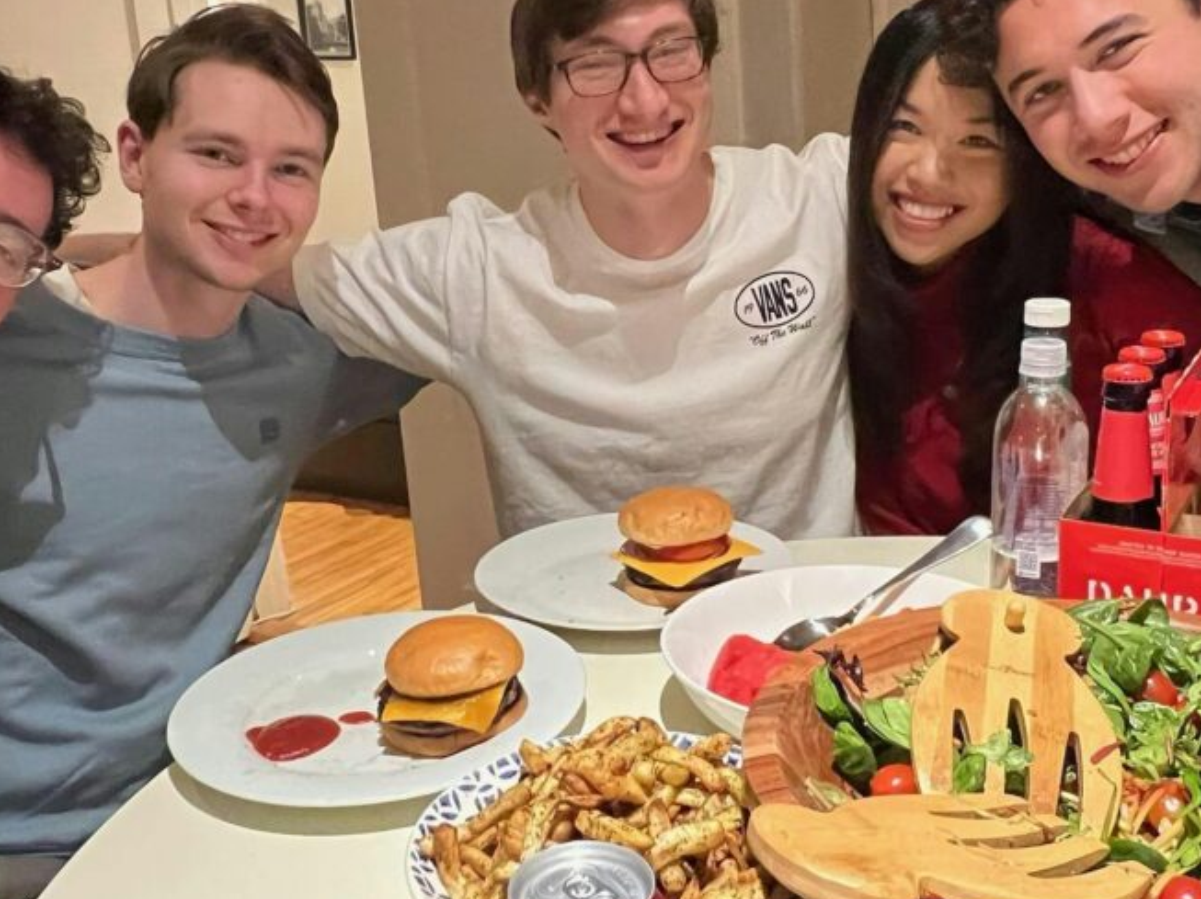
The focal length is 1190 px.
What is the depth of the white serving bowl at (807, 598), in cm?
124.3
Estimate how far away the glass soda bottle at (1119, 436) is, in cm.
108.7
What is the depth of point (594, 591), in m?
1.398
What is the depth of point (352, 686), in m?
1.127
